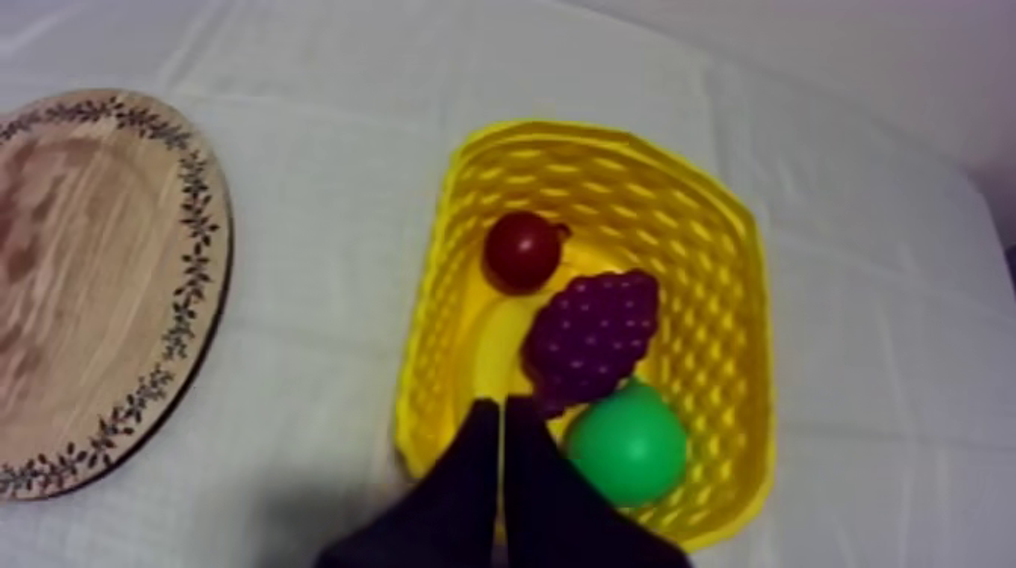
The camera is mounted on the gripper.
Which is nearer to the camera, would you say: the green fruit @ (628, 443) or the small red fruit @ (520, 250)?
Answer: green fruit
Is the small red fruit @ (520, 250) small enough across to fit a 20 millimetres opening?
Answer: no
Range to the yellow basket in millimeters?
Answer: 315
